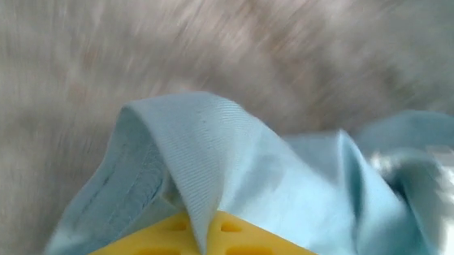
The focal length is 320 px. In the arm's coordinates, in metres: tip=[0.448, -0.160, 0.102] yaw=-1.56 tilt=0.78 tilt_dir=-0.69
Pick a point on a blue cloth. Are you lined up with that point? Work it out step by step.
Blue cloth: pixel (202, 158)
Spot straight below the gripper: (114, 195)
Offset right in the image ~ -0.003 m
Offset up in the image ~ 0.021 m
Image right, in the arm's axes = (cos(yaw), sin(yaw)) = (cos(-1.56), sin(-1.56)) = (0.011, -1.000)
Image up, in the arm's axes = (-sin(yaw), cos(yaw)) = (1.000, 0.011)
Move = offset right * image right + offset up * image up = -0.003 * (0.011, -1.000) + 0.021 * (1.000, 0.011) = (0.021, 0.003) m
Goal = tip + move = (0.448, -0.160) + (0.021, 0.003) = (0.469, -0.157) m
Distance to move = sqrt(0.021**2 + 0.003**2) = 0.021 m
Lined up (within 0.02 m)? 0.021 >= 0.02, so no
